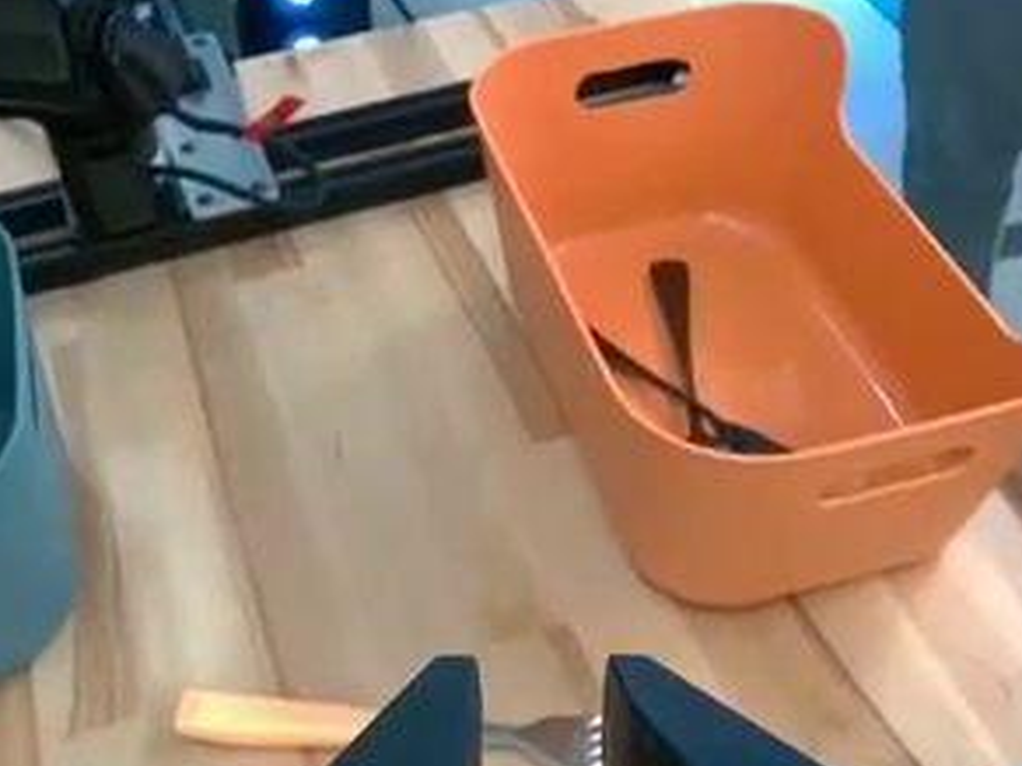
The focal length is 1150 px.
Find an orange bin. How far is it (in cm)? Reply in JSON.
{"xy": [666, 141], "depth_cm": 58.7}
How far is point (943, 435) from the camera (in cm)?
38.2
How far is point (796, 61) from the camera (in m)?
0.555
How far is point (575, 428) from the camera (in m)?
0.516
